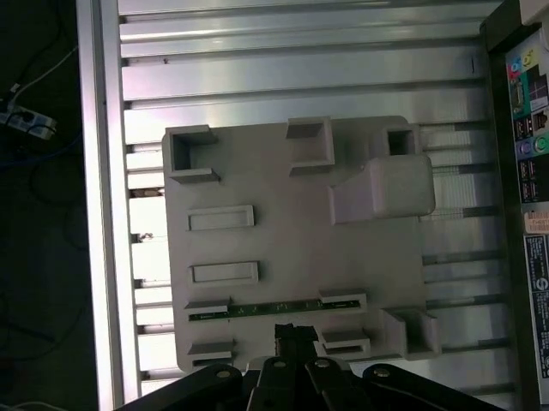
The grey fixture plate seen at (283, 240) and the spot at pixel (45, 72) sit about 1241 millimeters from each other.
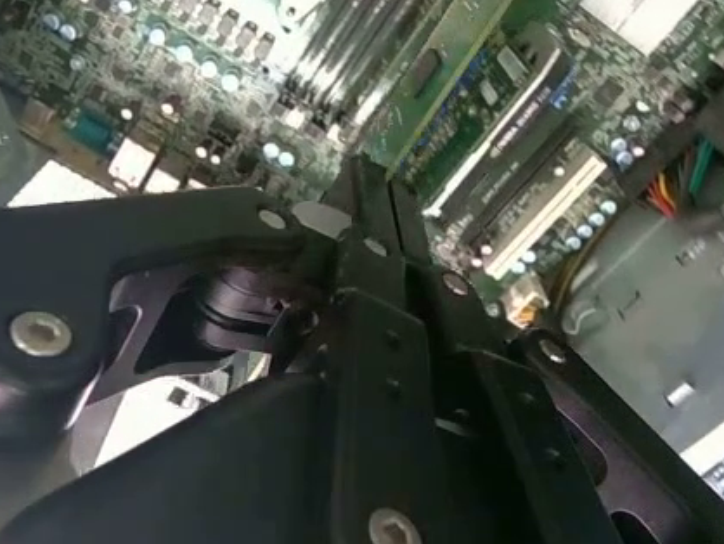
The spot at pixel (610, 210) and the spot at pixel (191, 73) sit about 232 millimeters from each other.
